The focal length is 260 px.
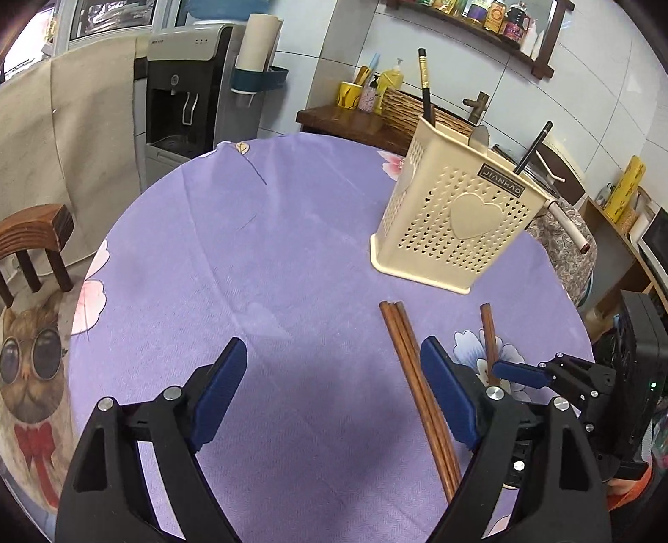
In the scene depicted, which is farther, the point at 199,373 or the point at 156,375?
the point at 156,375

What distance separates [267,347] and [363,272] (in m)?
0.12

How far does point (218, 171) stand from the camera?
31.6 cm

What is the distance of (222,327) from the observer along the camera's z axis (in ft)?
0.59

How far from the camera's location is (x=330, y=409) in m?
0.16

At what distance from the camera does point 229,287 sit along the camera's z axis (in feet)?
0.68

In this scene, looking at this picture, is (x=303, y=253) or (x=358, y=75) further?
(x=358, y=75)

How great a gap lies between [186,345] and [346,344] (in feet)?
0.41

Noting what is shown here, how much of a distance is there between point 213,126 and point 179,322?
645 mm

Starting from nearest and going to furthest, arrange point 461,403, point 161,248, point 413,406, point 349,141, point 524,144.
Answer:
point 461,403, point 413,406, point 161,248, point 349,141, point 524,144

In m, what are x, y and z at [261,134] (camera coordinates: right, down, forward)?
(-0.262, -0.495, 0.825)

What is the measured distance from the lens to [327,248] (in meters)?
0.27

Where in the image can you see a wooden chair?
(32,233)

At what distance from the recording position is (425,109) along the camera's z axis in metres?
0.19

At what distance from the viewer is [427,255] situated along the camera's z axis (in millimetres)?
253

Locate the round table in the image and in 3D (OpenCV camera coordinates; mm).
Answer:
(257,233), at (-79, -39, 259)

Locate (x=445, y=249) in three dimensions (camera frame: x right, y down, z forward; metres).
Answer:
(0.112, -0.022, 0.244)

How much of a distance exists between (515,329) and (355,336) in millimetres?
220

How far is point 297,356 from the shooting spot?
0.18 meters
